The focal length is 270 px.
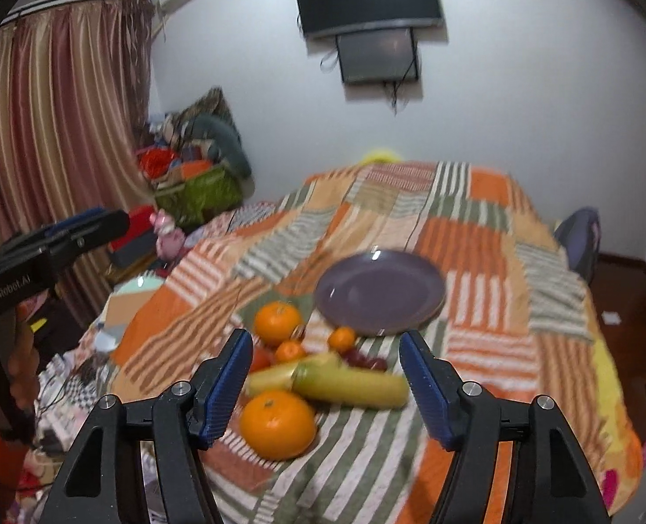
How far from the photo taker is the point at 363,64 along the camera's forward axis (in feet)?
3.509

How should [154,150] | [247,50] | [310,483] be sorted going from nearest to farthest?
[310,483] → [247,50] → [154,150]

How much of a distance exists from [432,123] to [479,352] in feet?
4.228

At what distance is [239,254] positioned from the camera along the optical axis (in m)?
0.521

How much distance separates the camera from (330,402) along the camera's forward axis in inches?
9.64

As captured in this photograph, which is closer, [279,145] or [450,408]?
[450,408]

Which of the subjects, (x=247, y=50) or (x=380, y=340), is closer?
(x=380, y=340)

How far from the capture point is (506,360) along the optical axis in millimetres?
242

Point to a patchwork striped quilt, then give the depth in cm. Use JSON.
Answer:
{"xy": [477, 223], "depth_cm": 50.3}

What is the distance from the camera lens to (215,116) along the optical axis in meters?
1.471

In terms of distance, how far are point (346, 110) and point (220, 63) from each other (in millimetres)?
928

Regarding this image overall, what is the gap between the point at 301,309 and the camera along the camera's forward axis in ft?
1.283

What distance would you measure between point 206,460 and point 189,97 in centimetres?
212.6

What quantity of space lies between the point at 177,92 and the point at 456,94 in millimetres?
1879

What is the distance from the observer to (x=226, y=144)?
1530 millimetres

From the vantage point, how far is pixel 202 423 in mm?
60

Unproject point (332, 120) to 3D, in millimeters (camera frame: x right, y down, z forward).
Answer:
(54, -789, 1369)

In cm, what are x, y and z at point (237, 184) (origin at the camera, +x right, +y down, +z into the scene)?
(-59.8, -54.3, 178.0)
